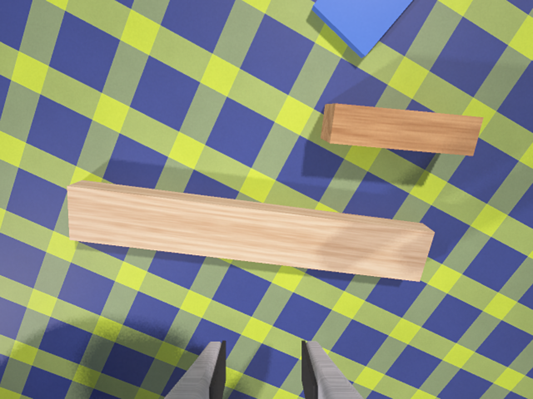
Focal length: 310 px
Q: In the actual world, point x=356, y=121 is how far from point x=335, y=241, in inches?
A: 2.4 inches
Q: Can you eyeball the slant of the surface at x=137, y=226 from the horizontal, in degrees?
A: 0 deg
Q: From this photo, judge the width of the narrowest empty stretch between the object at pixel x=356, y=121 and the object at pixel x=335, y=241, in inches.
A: 1.5 inches
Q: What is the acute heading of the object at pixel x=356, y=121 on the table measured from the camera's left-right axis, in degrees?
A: 5 deg
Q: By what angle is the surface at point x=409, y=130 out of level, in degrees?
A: 0 deg
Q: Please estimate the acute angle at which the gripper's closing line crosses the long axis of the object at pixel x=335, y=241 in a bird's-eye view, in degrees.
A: 7 deg
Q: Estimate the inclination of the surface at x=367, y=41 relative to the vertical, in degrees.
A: 90 deg
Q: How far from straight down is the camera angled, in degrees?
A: 16 deg
